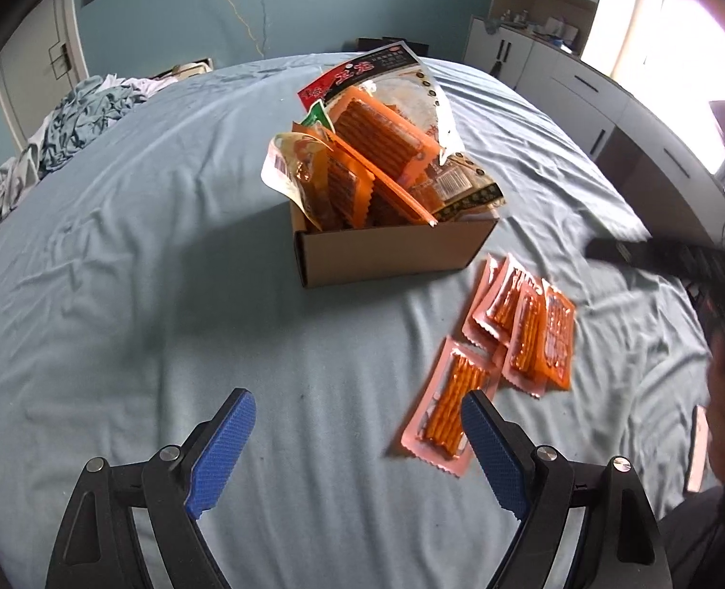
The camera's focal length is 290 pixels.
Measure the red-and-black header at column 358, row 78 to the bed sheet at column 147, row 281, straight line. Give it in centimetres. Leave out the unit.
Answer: 30.5
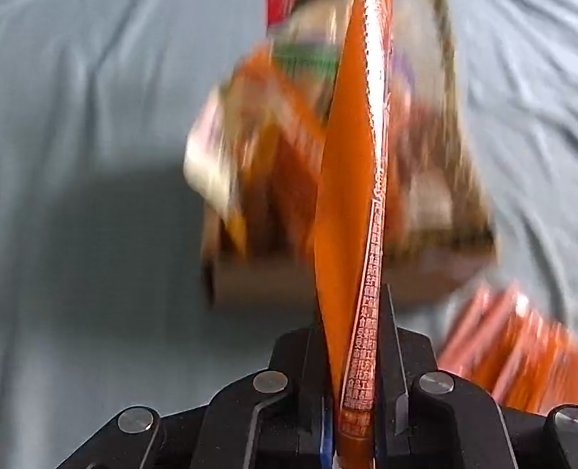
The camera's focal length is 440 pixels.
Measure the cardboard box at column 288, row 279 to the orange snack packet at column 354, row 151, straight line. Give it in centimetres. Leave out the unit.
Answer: 17.0
